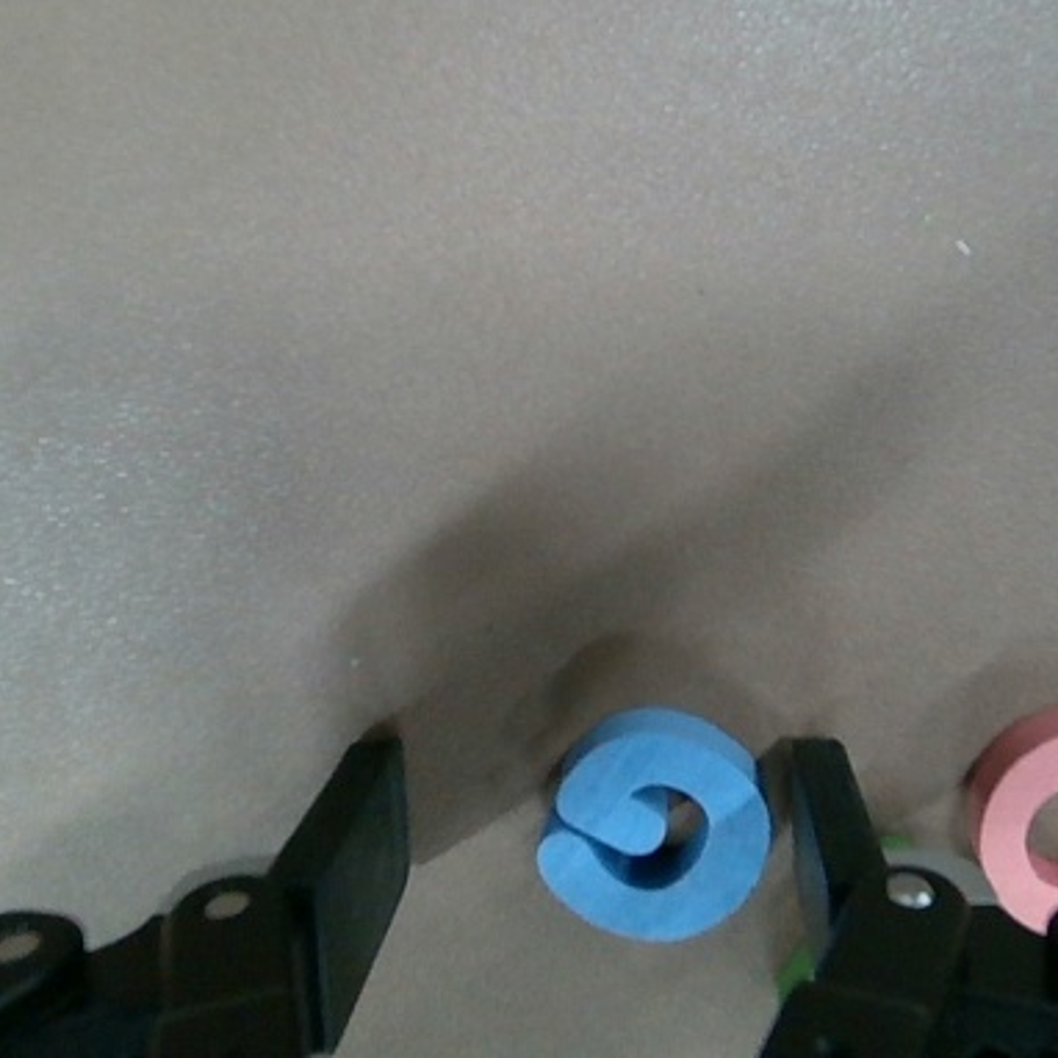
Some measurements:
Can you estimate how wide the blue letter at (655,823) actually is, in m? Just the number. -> 0.03
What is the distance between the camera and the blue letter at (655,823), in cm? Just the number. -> 15
